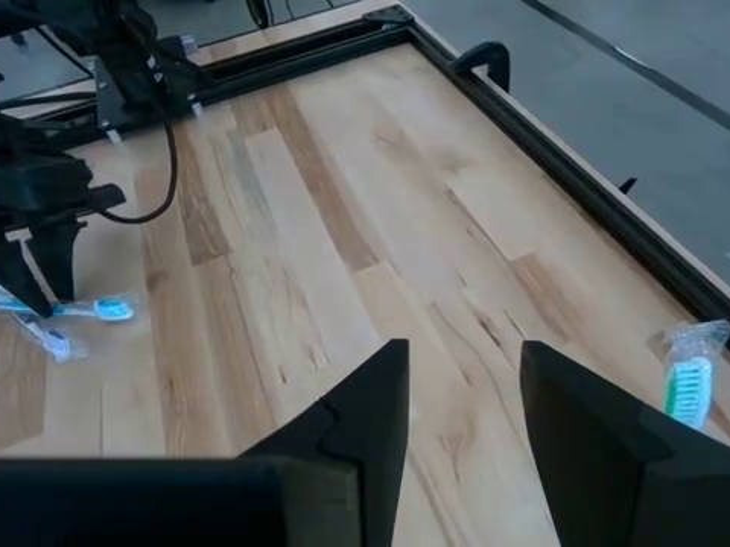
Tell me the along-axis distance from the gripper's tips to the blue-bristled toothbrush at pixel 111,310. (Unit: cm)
29.4 centimeters
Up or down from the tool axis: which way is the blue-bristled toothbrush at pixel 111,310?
down
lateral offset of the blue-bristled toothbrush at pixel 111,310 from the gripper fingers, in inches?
left: 11.0 inches
